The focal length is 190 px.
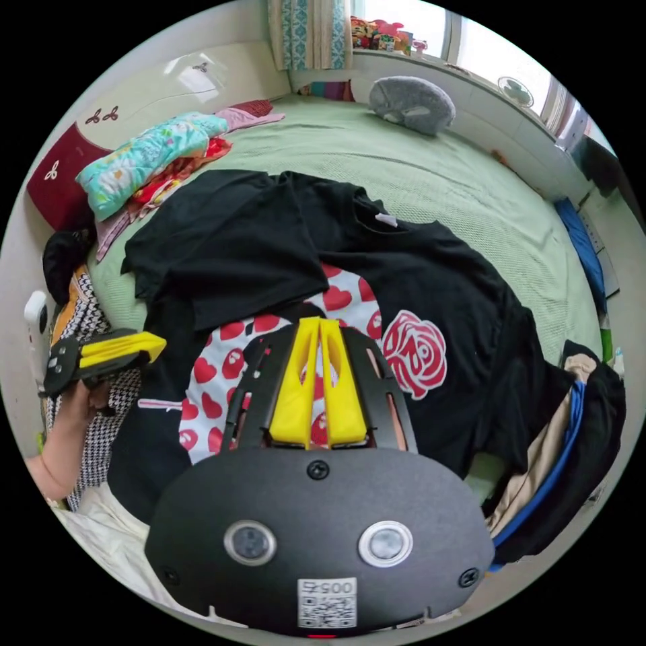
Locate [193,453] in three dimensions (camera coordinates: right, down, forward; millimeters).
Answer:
(-161, 160, 173)

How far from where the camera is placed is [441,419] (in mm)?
179

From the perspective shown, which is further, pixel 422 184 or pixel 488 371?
pixel 422 184

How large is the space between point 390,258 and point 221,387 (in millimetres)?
280

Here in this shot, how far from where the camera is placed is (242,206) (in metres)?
0.270

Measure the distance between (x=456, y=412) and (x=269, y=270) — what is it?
0.301 metres

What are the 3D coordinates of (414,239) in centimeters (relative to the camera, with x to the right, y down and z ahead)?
(13.9, -12.9, 24.2)

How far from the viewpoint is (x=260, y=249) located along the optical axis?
0.253 metres

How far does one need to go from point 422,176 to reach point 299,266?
1.293ft

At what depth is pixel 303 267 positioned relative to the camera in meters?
0.239

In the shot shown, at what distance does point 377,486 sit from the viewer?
4.0cm

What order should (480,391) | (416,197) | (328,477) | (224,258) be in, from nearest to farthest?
(328,477) < (480,391) < (224,258) < (416,197)

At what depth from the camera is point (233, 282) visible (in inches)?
9.78

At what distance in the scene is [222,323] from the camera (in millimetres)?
235

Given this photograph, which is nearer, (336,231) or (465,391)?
(465,391)

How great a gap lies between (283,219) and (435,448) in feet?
1.244

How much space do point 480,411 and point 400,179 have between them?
444mm

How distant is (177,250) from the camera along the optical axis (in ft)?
0.847

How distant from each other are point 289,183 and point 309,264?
0.181m

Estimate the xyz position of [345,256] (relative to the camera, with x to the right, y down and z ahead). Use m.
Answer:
(0.033, -0.093, 0.240)

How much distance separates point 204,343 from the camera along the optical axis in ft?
0.751

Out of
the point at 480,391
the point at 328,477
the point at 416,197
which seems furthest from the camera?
the point at 416,197

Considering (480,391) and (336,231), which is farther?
(336,231)
